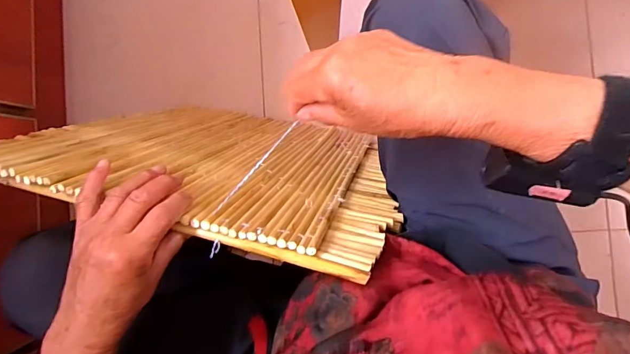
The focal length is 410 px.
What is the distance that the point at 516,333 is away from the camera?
0.235 meters

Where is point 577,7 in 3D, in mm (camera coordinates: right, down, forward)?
(471, -306, 736)

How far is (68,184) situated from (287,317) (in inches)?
9.15

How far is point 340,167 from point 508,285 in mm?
287

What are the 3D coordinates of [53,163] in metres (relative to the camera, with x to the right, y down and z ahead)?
(-0.259, -0.014, 0.396)

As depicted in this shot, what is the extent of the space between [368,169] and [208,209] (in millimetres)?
263

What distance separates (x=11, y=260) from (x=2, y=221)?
46.7 cm

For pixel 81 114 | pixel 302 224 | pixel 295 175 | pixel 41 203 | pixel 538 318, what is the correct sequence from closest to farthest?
pixel 538 318 → pixel 302 224 → pixel 295 175 → pixel 41 203 → pixel 81 114

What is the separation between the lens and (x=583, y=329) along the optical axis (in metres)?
0.214

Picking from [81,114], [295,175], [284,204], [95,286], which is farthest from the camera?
[81,114]

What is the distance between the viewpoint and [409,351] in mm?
270

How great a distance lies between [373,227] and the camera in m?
0.398

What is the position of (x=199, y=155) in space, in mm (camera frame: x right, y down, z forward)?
(-143, -27, 497)

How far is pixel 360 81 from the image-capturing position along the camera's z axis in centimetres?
25.2

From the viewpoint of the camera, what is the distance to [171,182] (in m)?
0.353

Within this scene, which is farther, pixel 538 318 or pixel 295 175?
pixel 295 175

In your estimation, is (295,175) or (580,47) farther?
(580,47)

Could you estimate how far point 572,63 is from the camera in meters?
0.743

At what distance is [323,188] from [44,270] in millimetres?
304

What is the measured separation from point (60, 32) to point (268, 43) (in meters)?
0.437

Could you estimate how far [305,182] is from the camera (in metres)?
0.463

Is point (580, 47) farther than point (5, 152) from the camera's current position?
Yes

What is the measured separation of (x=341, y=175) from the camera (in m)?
0.507
